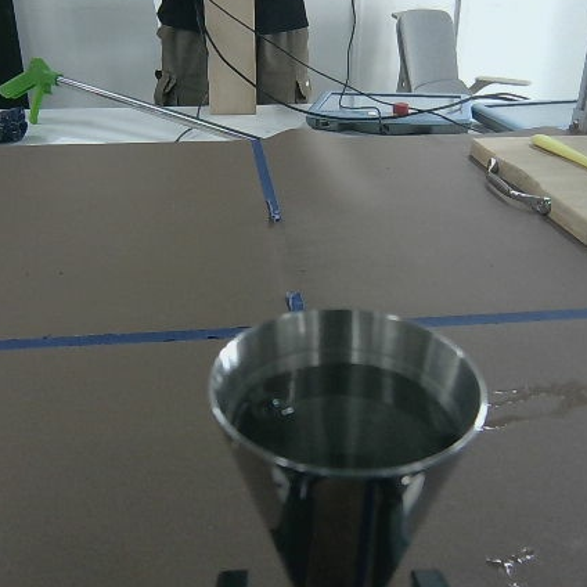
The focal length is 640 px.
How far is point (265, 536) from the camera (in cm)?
22.7
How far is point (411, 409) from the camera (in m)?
0.138
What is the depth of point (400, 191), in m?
0.558
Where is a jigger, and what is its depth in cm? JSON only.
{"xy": [348, 443], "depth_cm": 14.2}
